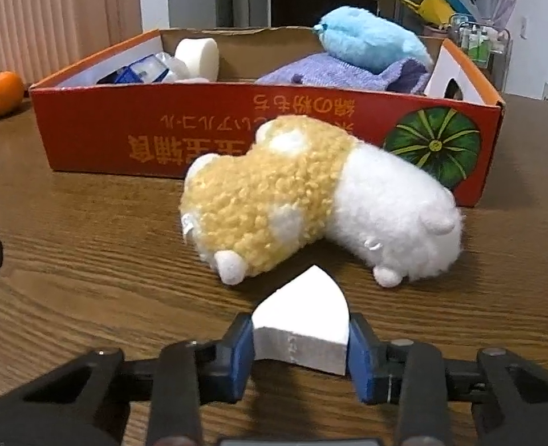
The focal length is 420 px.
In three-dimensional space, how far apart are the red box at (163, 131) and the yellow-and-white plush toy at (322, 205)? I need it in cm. 13.0 centimeters.
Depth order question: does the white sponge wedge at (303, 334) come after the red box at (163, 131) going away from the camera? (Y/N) N.
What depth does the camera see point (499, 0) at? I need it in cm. 174.8 centimeters.
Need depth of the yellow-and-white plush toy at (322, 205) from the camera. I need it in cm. 20.2 centimeters.
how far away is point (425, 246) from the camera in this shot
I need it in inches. 7.1 inches.
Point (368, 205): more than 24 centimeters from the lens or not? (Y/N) N.
